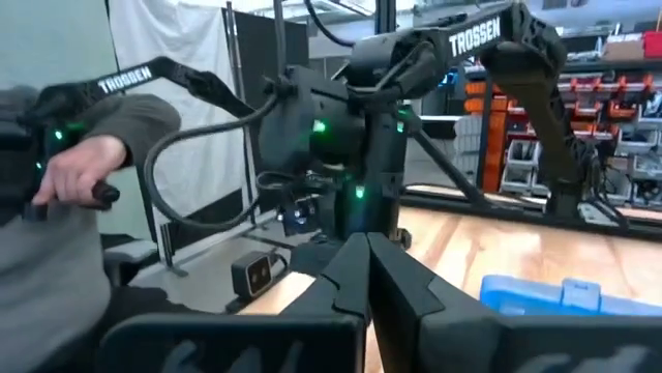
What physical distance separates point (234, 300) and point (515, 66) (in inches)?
18.20

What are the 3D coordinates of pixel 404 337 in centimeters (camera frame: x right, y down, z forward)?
(1.4, 2.9, 6.5)

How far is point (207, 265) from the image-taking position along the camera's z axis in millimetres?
2027

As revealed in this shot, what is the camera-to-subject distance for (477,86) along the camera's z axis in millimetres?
2366

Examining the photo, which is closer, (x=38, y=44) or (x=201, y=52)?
(x=38, y=44)

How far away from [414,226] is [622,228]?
345mm

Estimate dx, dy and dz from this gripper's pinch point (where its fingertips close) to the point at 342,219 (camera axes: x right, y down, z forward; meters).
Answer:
(-0.002, 0.008, 0.169)

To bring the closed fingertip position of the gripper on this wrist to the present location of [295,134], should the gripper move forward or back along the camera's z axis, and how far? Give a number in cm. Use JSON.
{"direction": "forward", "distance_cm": 13.6}

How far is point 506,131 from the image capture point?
2246 millimetres

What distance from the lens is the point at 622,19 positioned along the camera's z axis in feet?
10.433

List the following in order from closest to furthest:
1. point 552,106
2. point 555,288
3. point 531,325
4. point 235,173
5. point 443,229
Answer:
point 531,325 → point 555,288 → point 552,106 → point 443,229 → point 235,173

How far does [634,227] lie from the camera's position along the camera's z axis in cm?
56.4

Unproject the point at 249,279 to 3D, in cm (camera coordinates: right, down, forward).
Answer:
(-10.1, 11.2, 40.9)

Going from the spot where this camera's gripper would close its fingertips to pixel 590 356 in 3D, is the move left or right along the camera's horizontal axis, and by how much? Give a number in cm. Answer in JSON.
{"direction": "right", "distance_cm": 1.7}

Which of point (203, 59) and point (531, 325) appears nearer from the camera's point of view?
point (531, 325)

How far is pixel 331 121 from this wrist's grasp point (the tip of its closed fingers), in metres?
0.156

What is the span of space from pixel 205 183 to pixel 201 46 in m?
0.892

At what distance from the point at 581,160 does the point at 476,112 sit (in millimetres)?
1986

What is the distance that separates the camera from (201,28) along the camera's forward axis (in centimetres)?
214.9

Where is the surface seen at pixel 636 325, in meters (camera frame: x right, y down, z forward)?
(0.031, 0.014, 0.034)

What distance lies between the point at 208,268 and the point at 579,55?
2.398 metres

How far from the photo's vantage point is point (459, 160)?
8.290ft

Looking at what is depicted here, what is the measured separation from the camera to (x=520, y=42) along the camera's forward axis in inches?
15.26

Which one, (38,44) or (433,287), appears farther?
(38,44)

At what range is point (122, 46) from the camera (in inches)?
69.29

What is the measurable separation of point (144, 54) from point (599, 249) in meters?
2.158

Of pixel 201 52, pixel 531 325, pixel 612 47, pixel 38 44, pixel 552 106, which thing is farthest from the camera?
pixel 201 52
